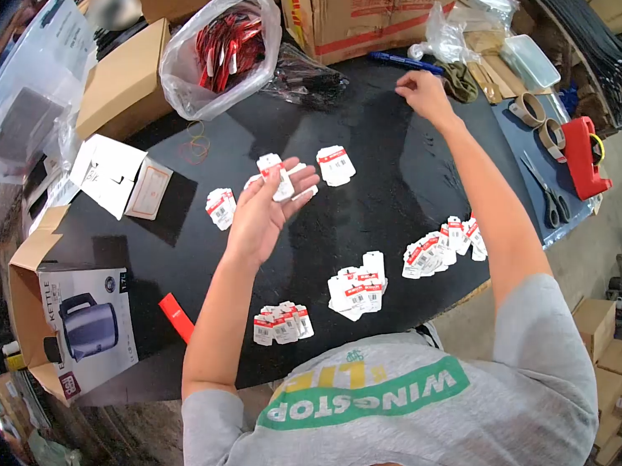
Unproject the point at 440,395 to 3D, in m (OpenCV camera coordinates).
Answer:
(0.120, 0.159, 0.186)

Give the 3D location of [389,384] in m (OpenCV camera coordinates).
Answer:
(0.080, 0.163, 0.229)

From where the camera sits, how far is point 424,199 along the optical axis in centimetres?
39.5

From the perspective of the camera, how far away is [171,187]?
16.70 inches

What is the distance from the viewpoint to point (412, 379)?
0.221 meters

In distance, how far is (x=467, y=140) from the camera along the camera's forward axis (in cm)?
29.6

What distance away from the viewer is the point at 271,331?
39.3cm

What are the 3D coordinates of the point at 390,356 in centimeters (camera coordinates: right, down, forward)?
(9.0, 14.6, 26.6)

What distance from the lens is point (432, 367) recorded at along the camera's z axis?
0.726 feet

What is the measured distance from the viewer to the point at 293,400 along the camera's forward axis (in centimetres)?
23.4

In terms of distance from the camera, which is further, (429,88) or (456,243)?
(456,243)

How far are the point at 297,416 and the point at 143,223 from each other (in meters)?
0.422

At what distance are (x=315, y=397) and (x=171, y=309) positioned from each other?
0.309 m

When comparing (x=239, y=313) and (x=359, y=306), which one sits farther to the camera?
(x=359, y=306)

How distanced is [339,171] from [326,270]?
0.163m

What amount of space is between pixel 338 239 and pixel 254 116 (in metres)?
0.266

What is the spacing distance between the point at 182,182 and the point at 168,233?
3.83 inches

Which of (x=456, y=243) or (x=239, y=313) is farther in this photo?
(x=456, y=243)

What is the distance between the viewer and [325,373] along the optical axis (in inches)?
10.62

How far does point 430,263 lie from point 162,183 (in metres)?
0.495

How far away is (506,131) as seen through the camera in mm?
394
